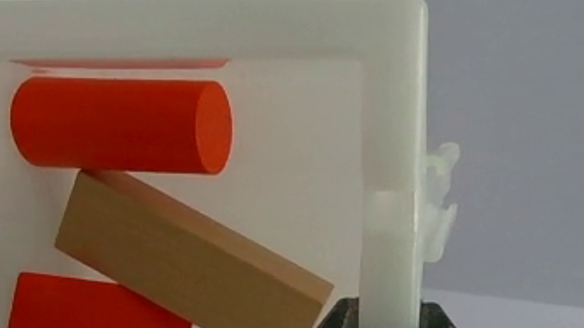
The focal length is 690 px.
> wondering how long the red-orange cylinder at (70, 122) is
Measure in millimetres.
56 millimetres.
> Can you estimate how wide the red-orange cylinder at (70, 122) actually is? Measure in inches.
0.9 inches.
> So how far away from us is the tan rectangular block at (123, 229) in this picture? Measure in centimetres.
18.5 centimetres.
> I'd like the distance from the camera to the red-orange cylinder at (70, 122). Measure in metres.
0.173 metres.
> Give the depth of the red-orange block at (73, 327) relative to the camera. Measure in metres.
0.183 metres.
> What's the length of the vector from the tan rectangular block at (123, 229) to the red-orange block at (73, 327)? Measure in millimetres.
29 millimetres.
